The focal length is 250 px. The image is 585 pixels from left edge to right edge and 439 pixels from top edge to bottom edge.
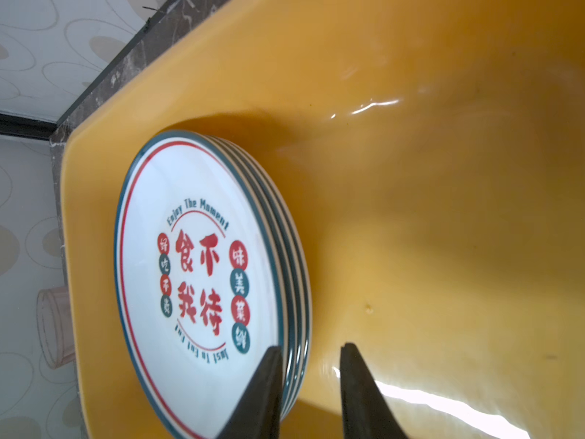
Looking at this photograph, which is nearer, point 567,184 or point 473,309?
point 567,184

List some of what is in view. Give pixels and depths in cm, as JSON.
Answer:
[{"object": "pink cup", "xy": [56, 326], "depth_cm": 24.4}, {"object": "top plate", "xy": [188, 266], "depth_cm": 19.5}]

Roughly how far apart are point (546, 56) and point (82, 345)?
0.347 metres

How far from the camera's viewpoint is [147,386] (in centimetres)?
21.2

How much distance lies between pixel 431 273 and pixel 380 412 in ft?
0.240

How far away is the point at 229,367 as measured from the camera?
170 mm

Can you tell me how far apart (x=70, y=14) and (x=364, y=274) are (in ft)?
1.365

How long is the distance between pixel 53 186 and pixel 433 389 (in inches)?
29.09

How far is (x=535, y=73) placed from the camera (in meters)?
0.086

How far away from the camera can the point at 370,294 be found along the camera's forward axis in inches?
5.29

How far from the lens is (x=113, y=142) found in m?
0.195

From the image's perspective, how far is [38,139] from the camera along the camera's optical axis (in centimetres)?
54.8

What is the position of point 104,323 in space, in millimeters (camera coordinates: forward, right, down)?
(238, -169, 88)

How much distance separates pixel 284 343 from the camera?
4.50 inches

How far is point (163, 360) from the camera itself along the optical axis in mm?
214

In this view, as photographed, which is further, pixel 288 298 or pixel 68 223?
pixel 68 223

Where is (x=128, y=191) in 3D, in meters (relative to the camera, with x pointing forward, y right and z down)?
(0.214, -0.134, -0.021)

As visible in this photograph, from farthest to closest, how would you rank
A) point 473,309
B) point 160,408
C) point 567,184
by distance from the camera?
point 160,408 → point 473,309 → point 567,184
